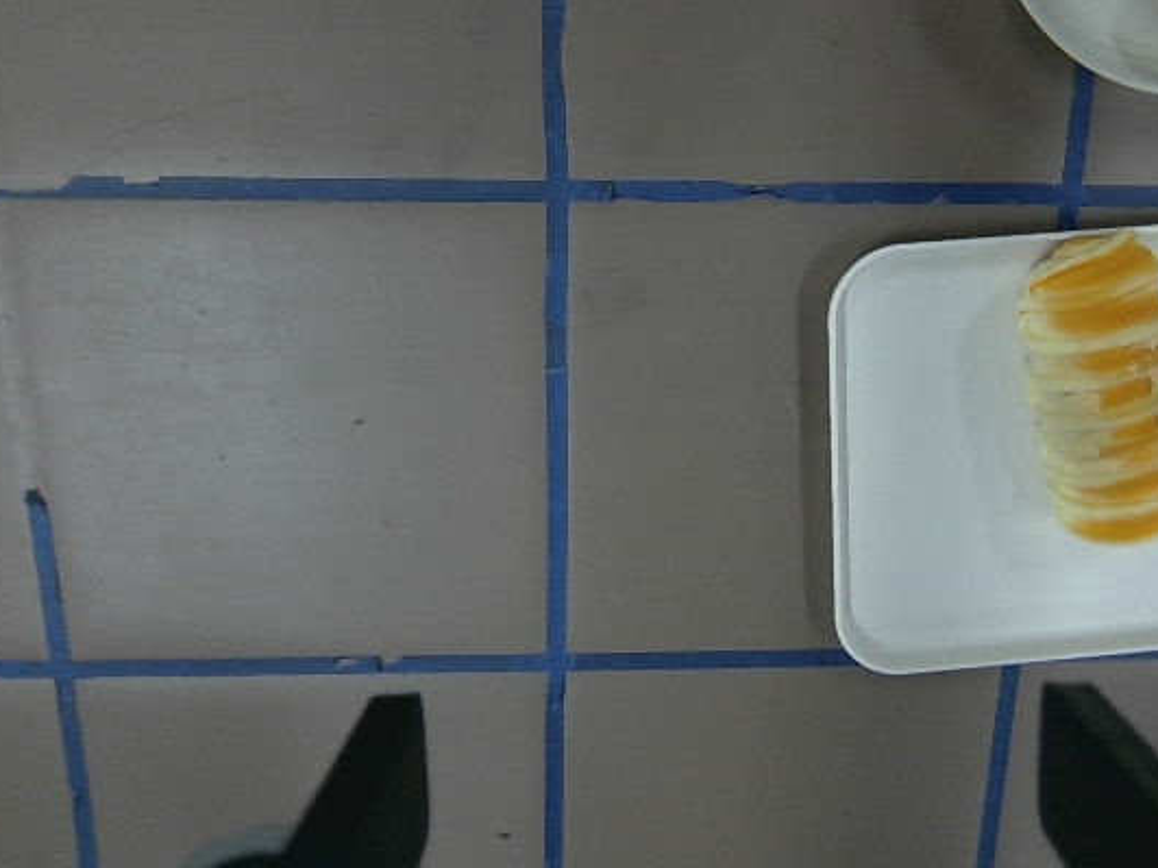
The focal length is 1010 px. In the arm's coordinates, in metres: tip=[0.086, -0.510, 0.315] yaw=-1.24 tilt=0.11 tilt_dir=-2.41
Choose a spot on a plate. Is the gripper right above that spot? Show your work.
Plate: at (958, 568)
Spot straight below the gripper: (648, 338)
Offset right in the picture ~ 0.157 m
Offset up in the picture ~ -0.126 m
Picture right, in the arm's axes = (cos(yaw), sin(yaw)) = (cos(-1.24), sin(-1.24)) = (0.325, -0.946)
Picture up, in the arm's axes = (-sin(yaw), cos(yaw)) = (0.946, 0.325)
Move = offset right * picture right + offset up * picture up = 0.157 * (0.325, -0.946) + (-0.126) * (0.946, 0.325) = (-0.068, -0.189) m
Target = tip + move = (0.086, -0.510) + (-0.068, -0.189) = (0.018, -0.699) m
Distance to move = sqrt((-0.068)**2 + (-0.189)**2) = 0.201 m
Lined up (within 0.02 m)? 0.201 >= 0.02, so no
